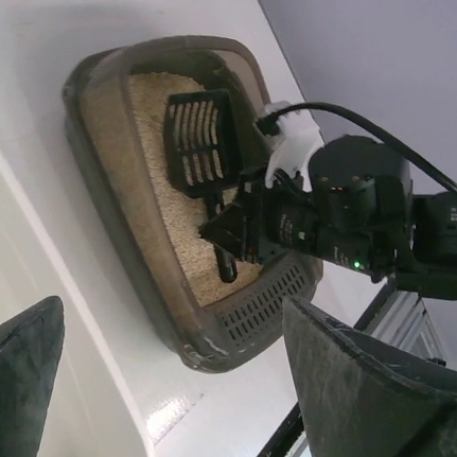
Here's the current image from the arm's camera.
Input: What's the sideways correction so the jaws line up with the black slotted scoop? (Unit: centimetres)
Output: right by 3.3
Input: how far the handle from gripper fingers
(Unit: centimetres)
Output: 36.1
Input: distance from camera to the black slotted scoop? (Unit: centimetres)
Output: 49.2
